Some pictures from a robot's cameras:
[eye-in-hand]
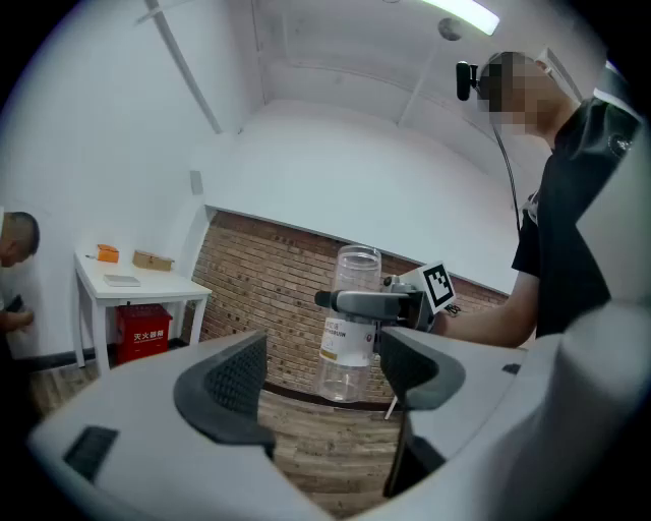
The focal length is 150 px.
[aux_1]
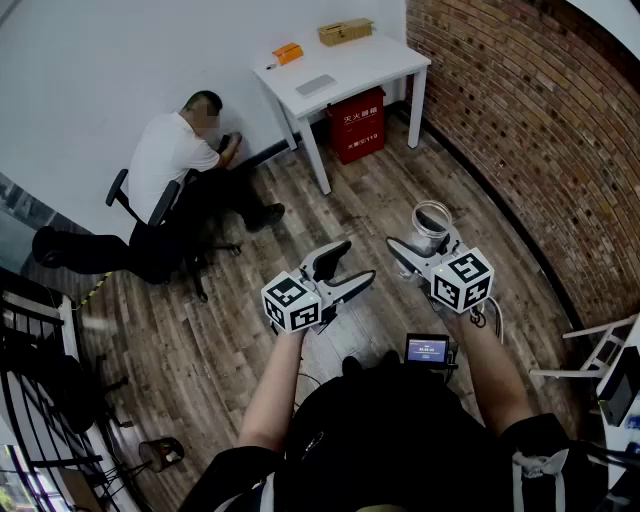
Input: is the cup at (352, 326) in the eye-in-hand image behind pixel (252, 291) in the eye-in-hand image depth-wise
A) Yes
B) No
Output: B)
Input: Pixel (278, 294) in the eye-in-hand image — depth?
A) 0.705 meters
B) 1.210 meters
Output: B)
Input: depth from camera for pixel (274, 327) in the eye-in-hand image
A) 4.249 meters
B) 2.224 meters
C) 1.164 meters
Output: C)
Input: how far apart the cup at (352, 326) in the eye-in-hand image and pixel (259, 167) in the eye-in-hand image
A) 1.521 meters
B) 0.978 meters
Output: A)
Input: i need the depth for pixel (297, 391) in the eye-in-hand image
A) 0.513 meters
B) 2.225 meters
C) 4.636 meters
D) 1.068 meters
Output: D)
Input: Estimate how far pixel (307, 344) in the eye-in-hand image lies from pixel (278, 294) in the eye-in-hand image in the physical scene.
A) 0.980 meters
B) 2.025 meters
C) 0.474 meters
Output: C)
